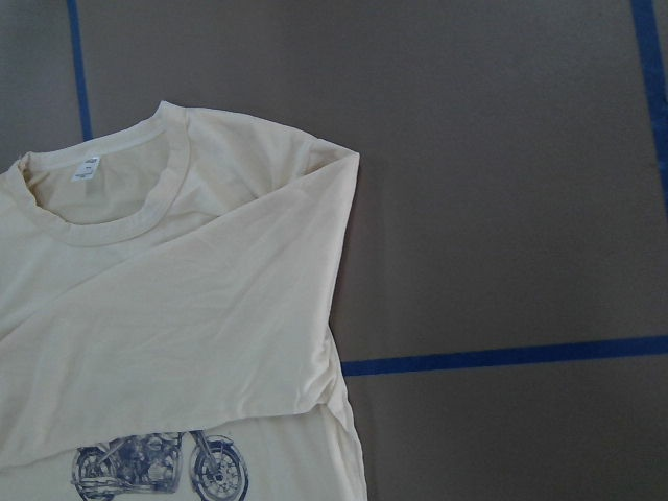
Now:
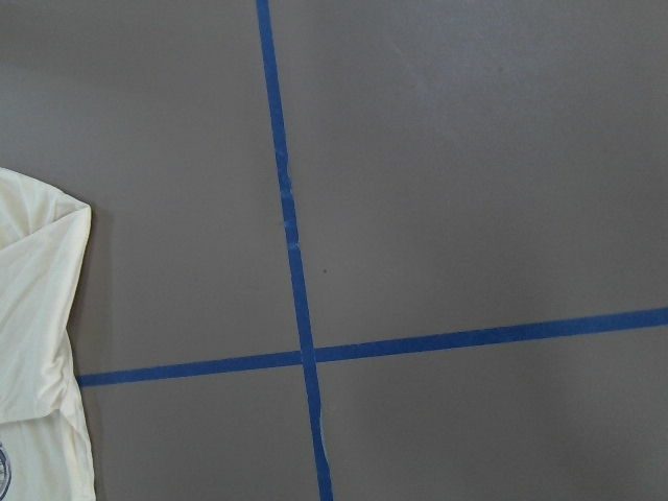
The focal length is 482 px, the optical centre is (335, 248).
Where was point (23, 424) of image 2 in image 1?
[264, 421]
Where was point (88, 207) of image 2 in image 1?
[355, 154]
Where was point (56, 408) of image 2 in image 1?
[320, 403]
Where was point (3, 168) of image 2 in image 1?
[228, 111]
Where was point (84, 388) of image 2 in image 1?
[347, 378]
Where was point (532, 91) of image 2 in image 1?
out of view
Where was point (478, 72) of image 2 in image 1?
out of view
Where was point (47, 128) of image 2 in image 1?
[285, 60]
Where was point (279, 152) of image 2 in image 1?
[647, 71]
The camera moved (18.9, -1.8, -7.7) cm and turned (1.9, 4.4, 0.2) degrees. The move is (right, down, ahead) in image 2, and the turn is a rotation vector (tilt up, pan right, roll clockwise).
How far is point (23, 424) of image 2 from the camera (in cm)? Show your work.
Match in image 1: (264, 421)
Lens distortion: small
Corrected for the turn = (264, 421) rotated by (-1.9, -4.4, -0.2) degrees = (225, 442)
Shift in x = 225 − 23 = 202 px
Pixels from centre = 225 − 335 = -110 px
Depth = (focal length × move right − pixels from centre × move ahead) ÷ shift = (482 × 18.9 − (-110) × (-7.7)) ÷ 202 = (9109.8 − 847) ÷ 202 = 8262.8 ÷ 202 = 40.9 cm
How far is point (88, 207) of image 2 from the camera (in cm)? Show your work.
Match in image 1: (355, 154)
Lens distortion: small
Corrected for the turn = (355, 154) rotated by (-1.9, -4.4, -0.2) degrees = (318, 171)
Shift in x = 318 − 88 = 230 px
Pixels from centre = 318 − 335 = -17 px
Depth = (focal length × move right − pixels from centre × move ahead) ÷ shift = (482 × 18.9 − (-17) × (-7.7)) ÷ 230 = (9109.8 − 130.9) ÷ 230 = 8978.9 ÷ 230 = 39.0 cm
